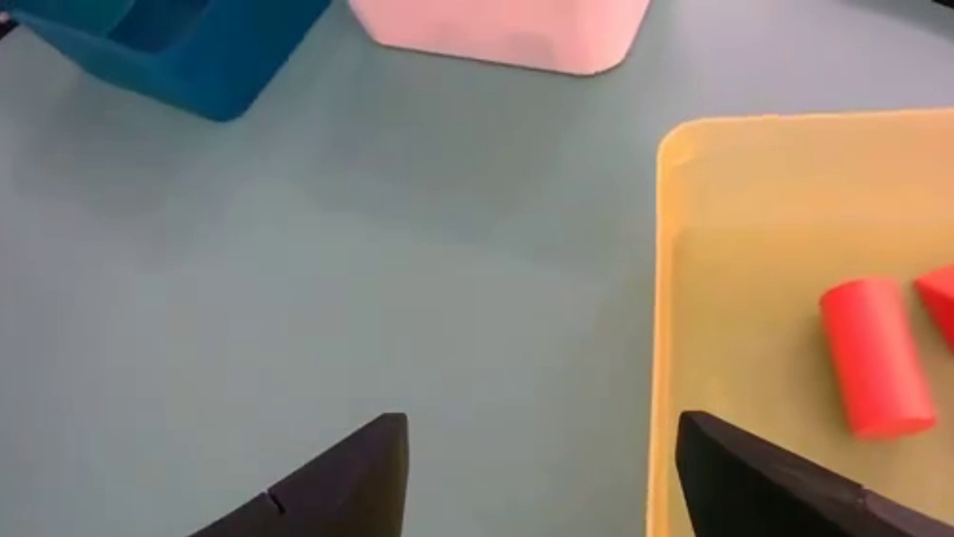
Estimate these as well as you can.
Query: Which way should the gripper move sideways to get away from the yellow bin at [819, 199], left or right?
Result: Left
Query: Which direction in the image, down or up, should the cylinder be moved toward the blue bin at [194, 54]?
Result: Up
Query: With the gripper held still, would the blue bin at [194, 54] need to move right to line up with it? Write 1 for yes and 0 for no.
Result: 1
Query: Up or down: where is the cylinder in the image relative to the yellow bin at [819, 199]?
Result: Down
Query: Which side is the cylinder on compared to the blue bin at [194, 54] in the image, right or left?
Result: Right
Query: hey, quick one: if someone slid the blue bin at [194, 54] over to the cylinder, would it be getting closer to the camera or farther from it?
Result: Closer
